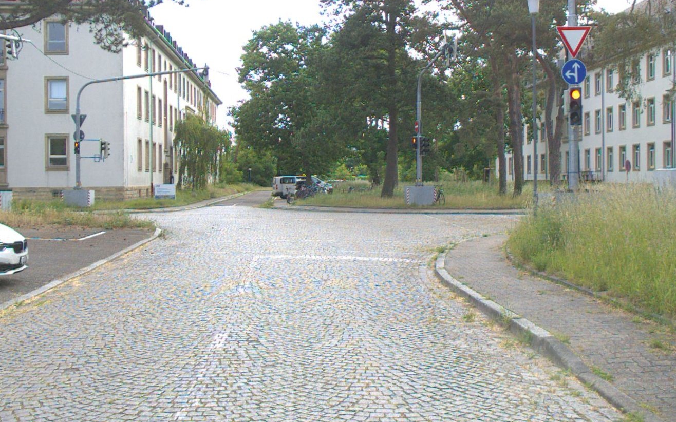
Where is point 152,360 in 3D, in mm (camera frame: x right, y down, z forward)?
(-1569, 1205, 7041)

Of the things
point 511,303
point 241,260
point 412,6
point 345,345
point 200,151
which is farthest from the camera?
point 200,151

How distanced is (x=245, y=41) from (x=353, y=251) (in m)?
46.3

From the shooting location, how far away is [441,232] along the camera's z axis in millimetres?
24163

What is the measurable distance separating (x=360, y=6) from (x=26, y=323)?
4227 cm

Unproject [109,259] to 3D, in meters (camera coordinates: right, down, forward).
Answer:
(-4.64, 0.93, 16.79)

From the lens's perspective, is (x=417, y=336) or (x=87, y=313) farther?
(x=87, y=313)

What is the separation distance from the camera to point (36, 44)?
51.7 metres

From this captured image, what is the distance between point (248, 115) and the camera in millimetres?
61618

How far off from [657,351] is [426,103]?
37731 millimetres

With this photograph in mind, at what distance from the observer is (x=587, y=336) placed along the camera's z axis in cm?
781

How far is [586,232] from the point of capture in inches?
497

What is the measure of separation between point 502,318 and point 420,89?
111 feet

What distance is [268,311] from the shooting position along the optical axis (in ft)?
31.7

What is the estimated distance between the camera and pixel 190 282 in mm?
12439

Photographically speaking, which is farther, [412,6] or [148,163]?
[148,163]

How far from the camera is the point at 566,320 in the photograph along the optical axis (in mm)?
8572

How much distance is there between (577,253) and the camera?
39.8 ft

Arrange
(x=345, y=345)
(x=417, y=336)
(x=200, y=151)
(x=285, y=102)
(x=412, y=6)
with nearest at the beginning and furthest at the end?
(x=345, y=345), (x=417, y=336), (x=412, y=6), (x=285, y=102), (x=200, y=151)

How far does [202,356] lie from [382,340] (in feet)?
5.71

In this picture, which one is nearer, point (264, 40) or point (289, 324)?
point (289, 324)

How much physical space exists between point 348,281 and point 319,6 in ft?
123

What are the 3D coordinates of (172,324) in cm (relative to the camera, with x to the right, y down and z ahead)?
(-174, 114, 877)
